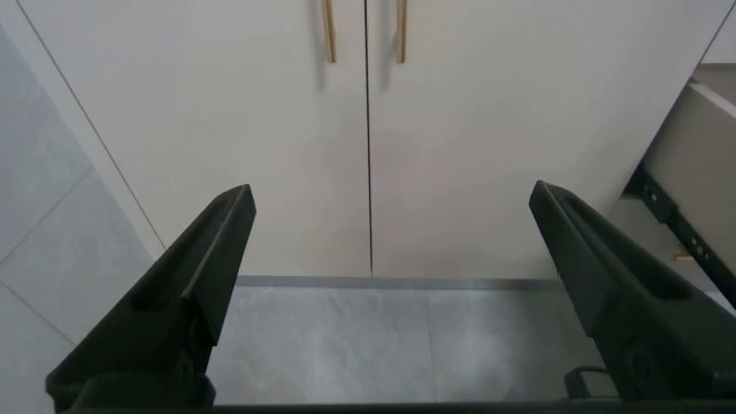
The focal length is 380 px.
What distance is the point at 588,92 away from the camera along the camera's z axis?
0.497 metres

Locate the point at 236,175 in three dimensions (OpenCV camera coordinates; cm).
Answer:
(-21.8, -5.6, 61.1)

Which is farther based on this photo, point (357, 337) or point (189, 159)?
point (357, 337)

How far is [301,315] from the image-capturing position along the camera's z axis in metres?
0.866

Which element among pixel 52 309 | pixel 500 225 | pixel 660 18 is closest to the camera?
pixel 660 18

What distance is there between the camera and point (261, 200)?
647 millimetres

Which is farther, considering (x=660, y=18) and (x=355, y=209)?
(x=355, y=209)

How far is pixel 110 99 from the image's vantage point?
0.515 meters

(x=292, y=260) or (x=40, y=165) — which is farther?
(x=292, y=260)

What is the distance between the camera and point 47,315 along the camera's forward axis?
20.15 inches

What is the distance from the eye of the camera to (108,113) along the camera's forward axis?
0.531 meters

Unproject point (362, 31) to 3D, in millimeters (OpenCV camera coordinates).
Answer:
(-8, -214, 449)

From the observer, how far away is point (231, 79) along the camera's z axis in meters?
0.495

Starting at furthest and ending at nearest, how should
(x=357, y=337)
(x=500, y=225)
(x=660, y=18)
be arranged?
1. (x=357, y=337)
2. (x=500, y=225)
3. (x=660, y=18)

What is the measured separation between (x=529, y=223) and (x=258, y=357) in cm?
61.5

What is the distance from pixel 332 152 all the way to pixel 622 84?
16.05 inches

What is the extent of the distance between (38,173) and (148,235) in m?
0.238

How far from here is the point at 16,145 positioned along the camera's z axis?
46.9 cm

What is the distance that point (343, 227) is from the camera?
0.697 metres

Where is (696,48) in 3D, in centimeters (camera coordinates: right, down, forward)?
(40.3, -19.8, 45.6)

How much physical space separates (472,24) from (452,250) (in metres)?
0.425

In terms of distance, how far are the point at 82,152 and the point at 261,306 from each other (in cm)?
48.5

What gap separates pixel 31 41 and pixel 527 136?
0.671 m
